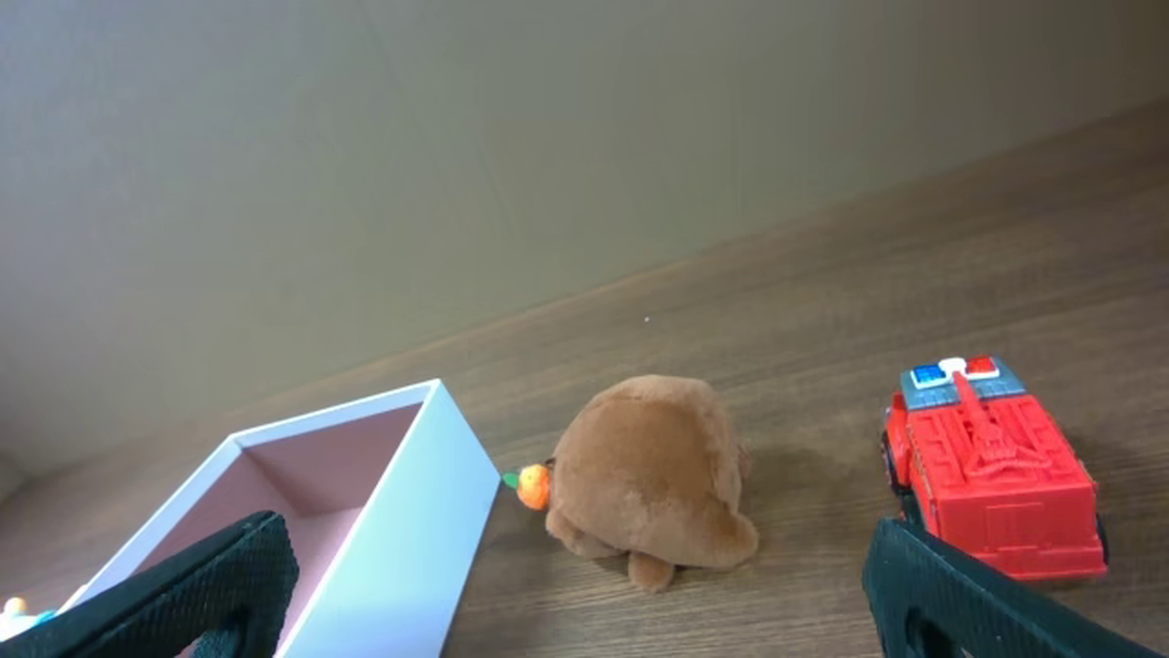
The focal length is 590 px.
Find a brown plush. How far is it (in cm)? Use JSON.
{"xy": [651, 466], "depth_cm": 26.9}
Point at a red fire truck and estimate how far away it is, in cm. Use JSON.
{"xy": [992, 485], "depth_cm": 19.9}
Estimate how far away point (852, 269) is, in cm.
47.0
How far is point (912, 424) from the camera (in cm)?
23.3
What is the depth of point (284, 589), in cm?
9.3
